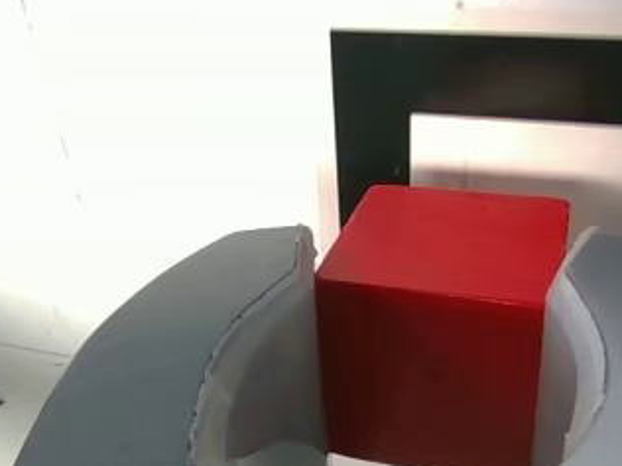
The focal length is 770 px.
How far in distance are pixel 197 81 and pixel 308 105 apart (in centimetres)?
2.8

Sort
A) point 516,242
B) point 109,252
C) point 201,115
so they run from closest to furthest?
point 516,242 < point 201,115 < point 109,252

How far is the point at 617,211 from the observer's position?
17.1 cm

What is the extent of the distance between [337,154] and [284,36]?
1.17 inches

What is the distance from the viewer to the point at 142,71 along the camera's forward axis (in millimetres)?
194

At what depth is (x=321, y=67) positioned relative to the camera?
0.583 feet

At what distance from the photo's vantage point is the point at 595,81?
0.524 ft

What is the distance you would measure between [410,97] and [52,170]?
105 mm

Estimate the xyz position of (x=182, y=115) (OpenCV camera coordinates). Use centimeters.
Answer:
(-3.2, -2.9, 19.6)

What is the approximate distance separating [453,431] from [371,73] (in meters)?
0.09

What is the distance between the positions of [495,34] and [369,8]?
0.089 feet

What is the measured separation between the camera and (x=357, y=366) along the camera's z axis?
0.409ft

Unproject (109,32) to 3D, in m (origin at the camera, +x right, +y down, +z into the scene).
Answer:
(-0.049, -0.048, 0.191)

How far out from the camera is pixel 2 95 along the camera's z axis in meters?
0.21

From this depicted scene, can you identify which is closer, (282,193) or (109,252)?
(282,193)

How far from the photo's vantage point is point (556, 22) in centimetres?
15.7

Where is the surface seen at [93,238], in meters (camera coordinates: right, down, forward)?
(-0.063, 0.002, 0.226)

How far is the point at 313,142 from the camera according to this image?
0.615ft

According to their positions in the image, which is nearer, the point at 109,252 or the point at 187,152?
the point at 187,152

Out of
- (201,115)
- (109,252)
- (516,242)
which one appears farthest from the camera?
(109,252)

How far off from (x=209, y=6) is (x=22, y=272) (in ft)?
0.37

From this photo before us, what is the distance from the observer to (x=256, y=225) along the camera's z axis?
0.20m
